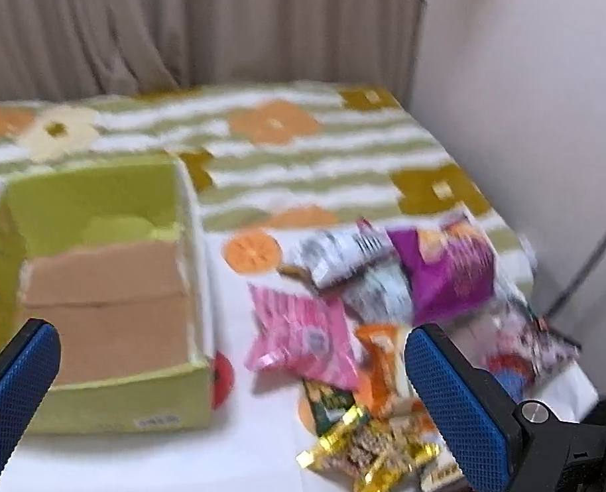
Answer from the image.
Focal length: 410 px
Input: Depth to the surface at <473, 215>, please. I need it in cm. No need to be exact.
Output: 94 cm
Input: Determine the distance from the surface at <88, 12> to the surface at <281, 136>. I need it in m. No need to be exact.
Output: 0.81 m
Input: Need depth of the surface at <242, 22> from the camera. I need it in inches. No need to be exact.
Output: 51 in
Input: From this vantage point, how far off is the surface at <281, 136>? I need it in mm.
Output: 1165 mm
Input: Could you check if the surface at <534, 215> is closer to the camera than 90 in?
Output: yes
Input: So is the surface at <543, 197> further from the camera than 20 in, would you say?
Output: yes
